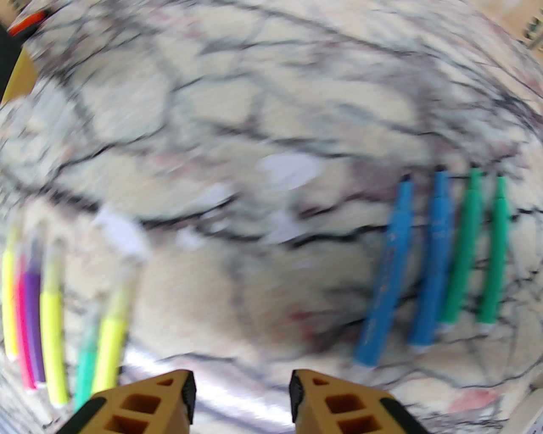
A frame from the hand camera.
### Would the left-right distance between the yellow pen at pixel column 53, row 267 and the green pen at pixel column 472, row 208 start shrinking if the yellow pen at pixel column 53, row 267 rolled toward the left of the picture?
No

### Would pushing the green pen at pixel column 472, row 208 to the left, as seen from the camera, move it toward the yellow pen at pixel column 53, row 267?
Yes

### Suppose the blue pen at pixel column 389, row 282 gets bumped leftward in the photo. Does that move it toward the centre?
Yes

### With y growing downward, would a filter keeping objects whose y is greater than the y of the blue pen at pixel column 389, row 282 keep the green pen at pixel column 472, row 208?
No

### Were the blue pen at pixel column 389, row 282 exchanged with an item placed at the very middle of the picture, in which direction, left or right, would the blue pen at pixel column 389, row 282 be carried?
Left

